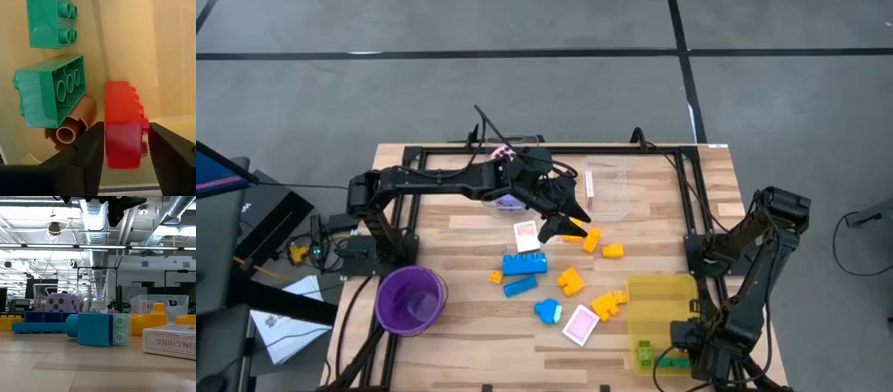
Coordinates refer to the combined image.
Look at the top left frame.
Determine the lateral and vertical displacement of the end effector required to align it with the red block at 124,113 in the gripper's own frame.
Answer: 0.3 cm left, 1.4 cm up
